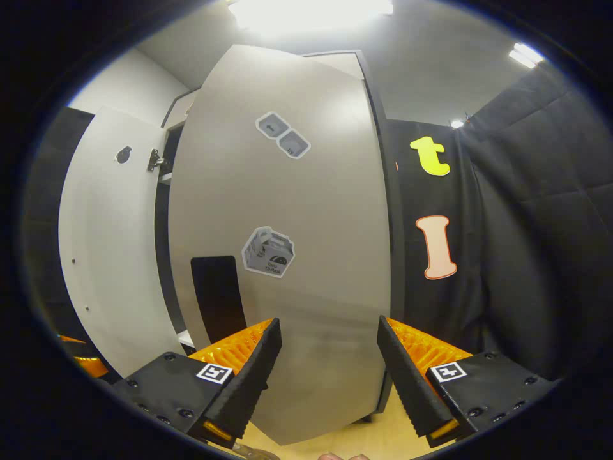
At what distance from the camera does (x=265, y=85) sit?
0.283 m

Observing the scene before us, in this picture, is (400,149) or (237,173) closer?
(237,173)

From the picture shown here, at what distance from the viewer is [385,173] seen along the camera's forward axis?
0.259 meters

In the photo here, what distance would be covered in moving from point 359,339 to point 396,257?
0.490 feet

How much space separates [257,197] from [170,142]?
483 mm

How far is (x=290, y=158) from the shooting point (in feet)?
0.874

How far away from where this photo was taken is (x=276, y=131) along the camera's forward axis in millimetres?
271

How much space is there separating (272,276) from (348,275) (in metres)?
0.101

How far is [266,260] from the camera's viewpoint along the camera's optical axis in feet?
0.866

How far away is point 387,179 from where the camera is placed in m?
0.255

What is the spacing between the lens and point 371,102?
10.33 inches

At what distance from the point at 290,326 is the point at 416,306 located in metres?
0.692

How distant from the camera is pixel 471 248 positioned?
0.731m

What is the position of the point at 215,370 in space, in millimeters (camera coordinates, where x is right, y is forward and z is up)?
(-46, 67, -74)

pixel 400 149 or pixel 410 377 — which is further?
pixel 400 149

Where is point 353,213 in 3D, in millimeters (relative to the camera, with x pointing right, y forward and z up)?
(61, 256, 25)

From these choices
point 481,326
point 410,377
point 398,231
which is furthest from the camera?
point 481,326

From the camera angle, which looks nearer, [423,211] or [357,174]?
[357,174]

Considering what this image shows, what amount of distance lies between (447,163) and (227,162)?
1.078 m

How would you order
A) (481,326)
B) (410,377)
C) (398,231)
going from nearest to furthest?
(410,377) → (398,231) → (481,326)

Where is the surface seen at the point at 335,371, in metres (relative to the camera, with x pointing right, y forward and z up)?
(0.040, 0.255, -0.264)

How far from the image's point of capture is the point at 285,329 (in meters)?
0.262

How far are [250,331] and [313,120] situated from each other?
1.013ft
